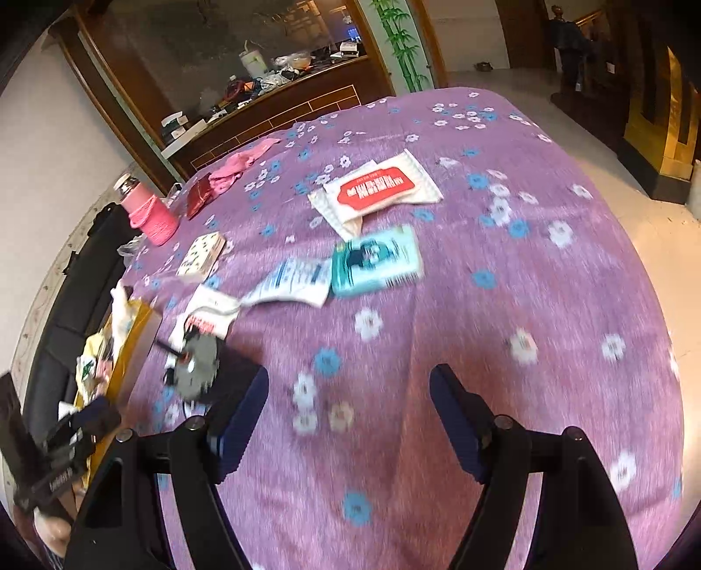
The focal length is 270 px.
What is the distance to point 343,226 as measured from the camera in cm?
25.3

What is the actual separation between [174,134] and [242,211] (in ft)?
4.03

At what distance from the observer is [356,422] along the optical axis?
0.17 meters

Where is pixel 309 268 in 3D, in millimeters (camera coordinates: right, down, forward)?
(-36, -24, 237)

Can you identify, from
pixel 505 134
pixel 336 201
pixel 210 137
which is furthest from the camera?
pixel 210 137

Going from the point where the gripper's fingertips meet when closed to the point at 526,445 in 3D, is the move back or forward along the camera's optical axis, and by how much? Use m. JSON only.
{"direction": "back", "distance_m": 0.073}

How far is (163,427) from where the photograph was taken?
212mm

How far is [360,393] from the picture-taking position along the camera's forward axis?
176 mm

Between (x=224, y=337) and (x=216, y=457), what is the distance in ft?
0.67

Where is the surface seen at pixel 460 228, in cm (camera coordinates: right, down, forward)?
(9.9, -6.0, 22.3)

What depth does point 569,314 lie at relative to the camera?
14.4 centimetres

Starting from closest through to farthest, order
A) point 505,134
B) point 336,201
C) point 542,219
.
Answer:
point 542,219 → point 336,201 → point 505,134

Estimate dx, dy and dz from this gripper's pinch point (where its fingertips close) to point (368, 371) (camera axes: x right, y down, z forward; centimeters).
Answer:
(1.2, 1.7, 5.4)

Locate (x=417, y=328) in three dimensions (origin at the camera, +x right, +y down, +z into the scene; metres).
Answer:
(0.048, 0.024, 0.188)

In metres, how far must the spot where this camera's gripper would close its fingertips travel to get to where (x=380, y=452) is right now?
0.07

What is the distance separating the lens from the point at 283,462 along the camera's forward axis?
16.2 centimetres

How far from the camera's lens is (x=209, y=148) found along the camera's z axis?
1117 millimetres

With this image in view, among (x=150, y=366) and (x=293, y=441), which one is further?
(x=150, y=366)

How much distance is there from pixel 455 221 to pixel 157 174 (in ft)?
6.11

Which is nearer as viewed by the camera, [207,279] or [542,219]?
[542,219]

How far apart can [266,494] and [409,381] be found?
0.439ft

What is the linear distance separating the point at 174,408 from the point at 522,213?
15.58 inches

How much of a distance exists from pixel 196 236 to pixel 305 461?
0.43 m

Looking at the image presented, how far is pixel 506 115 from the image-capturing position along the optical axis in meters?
0.32

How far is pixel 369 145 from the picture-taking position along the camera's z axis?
0.37 m

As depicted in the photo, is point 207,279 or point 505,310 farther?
point 207,279

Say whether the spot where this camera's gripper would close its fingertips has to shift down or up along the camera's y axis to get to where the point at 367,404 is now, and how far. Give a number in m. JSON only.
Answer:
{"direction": "down", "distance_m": 0.036}
